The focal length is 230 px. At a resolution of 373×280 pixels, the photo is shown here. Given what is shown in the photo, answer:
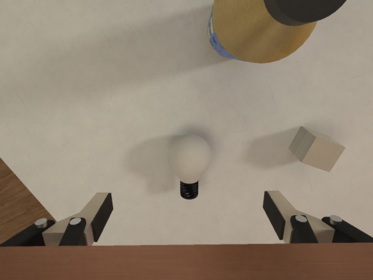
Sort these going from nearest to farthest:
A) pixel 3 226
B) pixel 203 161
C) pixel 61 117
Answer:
pixel 203 161 → pixel 61 117 → pixel 3 226

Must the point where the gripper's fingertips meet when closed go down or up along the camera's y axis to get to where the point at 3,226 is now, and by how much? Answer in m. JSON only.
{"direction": "down", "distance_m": 0.589}

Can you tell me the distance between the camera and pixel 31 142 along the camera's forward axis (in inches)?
13.45

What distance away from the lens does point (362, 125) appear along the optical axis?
30.4 cm

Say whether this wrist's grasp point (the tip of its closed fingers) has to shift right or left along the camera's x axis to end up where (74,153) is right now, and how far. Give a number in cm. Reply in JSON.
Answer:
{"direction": "left", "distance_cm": 17.0}

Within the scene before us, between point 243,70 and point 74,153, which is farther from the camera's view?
point 74,153

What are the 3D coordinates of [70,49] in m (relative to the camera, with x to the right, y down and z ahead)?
(-0.148, -0.115, 0.291)

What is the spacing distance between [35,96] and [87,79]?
0.08 metres

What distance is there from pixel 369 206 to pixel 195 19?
0.37 metres

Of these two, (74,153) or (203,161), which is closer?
(203,161)

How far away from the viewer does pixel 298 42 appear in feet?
0.44

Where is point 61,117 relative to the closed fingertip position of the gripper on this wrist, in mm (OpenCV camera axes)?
(-178, -66, 196)

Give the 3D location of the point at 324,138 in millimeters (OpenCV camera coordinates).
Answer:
(169, -2, 280)

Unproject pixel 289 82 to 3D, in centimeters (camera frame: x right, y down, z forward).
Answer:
(13.1, -7.4, 29.0)

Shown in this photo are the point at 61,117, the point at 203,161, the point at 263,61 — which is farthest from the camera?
the point at 61,117

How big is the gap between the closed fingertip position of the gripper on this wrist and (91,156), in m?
0.26

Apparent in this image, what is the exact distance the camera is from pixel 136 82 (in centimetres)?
30.1

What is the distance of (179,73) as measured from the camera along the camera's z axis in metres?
0.29

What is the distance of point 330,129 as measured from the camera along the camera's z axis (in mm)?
309

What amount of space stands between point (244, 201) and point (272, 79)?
185 millimetres

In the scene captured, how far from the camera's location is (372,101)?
292 mm

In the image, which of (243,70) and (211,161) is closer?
(243,70)

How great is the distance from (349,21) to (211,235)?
353 millimetres

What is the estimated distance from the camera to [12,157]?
353 mm

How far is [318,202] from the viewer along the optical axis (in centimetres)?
35.0

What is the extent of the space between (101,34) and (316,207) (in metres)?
0.39

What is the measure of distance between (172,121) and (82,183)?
180 mm
